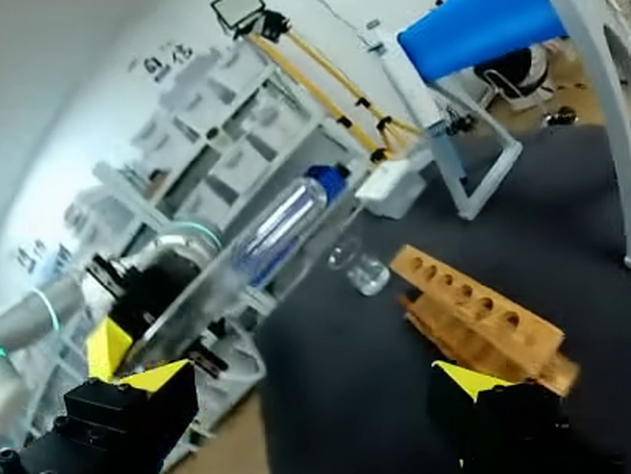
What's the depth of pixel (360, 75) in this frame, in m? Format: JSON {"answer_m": 2.37}
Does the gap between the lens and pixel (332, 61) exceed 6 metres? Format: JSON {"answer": false}
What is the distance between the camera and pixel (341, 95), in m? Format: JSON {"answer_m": 2.34}
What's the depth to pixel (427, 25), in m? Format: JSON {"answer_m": 0.28}
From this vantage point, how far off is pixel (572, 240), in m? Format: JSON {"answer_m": 0.28}
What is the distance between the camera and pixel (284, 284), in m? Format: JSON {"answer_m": 2.28}
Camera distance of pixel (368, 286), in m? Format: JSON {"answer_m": 0.53}
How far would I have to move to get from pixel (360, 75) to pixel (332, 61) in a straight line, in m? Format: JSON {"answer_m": 0.25}
